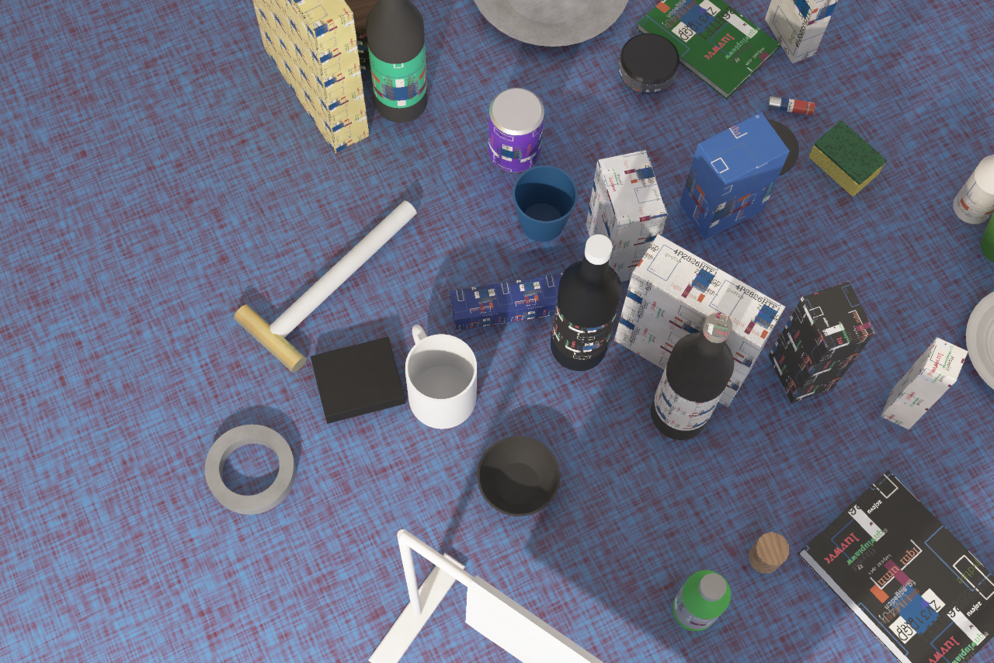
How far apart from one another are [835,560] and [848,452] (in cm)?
15.8

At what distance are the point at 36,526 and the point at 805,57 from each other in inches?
49.17

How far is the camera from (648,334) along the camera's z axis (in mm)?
1733

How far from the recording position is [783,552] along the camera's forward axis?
1.657 metres

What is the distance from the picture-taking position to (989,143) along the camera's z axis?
1.938m

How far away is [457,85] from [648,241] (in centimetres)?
40.9

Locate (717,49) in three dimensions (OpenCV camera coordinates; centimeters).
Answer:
(32.1, -41.1, 197.2)

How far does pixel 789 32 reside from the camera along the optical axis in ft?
6.407

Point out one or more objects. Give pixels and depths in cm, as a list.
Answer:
- sponge [847,157]: 187.8 cm

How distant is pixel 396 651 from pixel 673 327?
52.0 cm

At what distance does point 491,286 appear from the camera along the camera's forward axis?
179.7cm

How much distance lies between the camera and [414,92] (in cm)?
187.1

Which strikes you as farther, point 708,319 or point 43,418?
point 43,418

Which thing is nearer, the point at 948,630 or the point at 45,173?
the point at 948,630

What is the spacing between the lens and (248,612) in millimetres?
1666

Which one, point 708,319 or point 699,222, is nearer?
point 708,319

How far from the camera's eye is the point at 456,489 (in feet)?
5.676

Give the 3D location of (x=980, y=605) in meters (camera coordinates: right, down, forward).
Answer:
(0.591, 0.335, 1.656)
